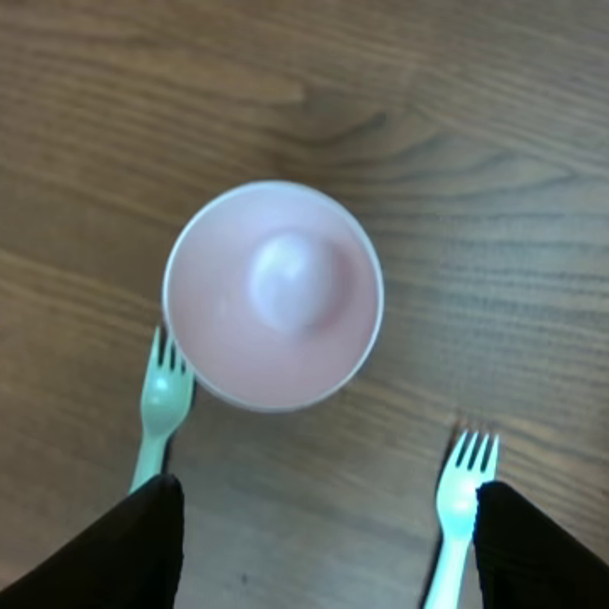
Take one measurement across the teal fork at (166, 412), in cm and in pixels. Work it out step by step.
Real size ≈ 2.2 cm
Endpoints: (141, 408), (184, 415)
Size in pixels = √((184 − 141)² + (415 − 408)²) = 44 px
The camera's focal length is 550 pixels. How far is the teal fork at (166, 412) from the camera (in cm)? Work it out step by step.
Depth = focal length × real size / size in pixels = 550 × 2.2 / 44 = 27.5 cm
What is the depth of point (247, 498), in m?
0.282
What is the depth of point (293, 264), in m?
0.268
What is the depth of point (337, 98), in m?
0.260
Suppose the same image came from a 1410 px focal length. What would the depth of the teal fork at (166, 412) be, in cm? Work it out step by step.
Depth = focal length × real size / size in pixels = 1410 × 2.2 / 44 = 70.5 cm
